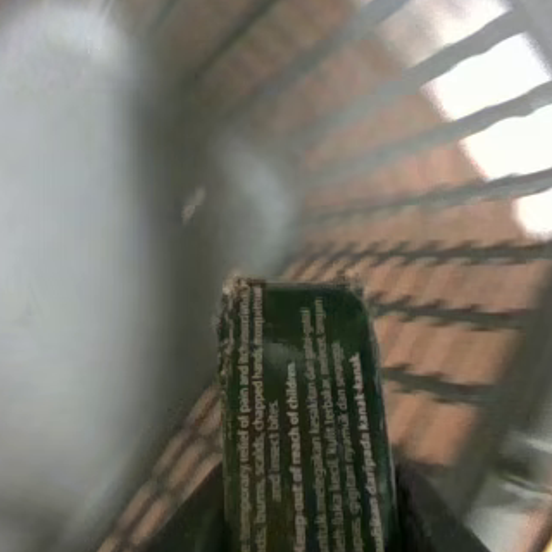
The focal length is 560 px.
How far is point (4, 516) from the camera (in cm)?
32.6
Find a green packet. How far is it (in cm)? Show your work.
Pixel: (311, 508)
Opposite edges: (225, 444), (387, 438)
Apparent size = √((387 − 225)² + (444 − 438)²) = 162 px
Physical size ≈ 2.2 cm
Distance = focal length × physical size ÷ apparent size = 560 × 2.2 ÷ 162 = 7.6 cm
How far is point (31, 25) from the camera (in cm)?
31.4
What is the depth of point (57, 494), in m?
0.340
